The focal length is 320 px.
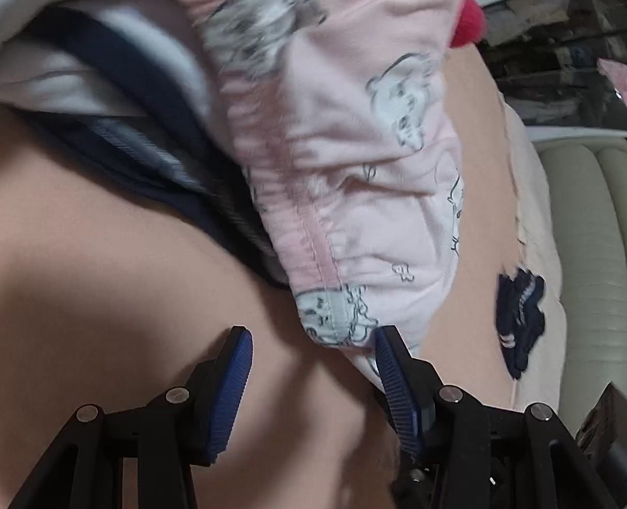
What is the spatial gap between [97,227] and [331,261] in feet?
0.257

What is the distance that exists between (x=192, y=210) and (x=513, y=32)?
1.872m

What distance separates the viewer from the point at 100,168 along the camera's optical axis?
3.32 inches

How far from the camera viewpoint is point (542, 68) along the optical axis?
3.979 ft

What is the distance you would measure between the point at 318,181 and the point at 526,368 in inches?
22.42

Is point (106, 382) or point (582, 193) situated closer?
point (106, 382)

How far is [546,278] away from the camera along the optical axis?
2.146 ft

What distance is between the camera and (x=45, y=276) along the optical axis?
72 mm

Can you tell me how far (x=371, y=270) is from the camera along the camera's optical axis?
0.106m

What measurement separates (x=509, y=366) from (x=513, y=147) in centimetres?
66.1

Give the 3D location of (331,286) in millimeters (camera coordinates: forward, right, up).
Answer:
(104, 6, -11)

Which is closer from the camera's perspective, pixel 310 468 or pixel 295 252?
pixel 295 252

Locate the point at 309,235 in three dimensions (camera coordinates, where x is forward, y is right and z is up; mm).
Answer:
(98, -1, 6)

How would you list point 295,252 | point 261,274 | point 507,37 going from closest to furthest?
point 295,252, point 261,274, point 507,37

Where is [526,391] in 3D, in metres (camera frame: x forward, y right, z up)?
(0.468, 0.409, -0.265)

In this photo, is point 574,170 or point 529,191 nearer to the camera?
point 529,191

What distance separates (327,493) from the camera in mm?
140

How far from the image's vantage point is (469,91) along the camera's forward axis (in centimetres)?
51.0

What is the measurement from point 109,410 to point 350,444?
13.0cm

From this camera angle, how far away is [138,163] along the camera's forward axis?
8.9 cm

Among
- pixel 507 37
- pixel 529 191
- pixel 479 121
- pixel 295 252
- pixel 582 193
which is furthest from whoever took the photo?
pixel 507 37

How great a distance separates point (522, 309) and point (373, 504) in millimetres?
369

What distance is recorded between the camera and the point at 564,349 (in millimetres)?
686
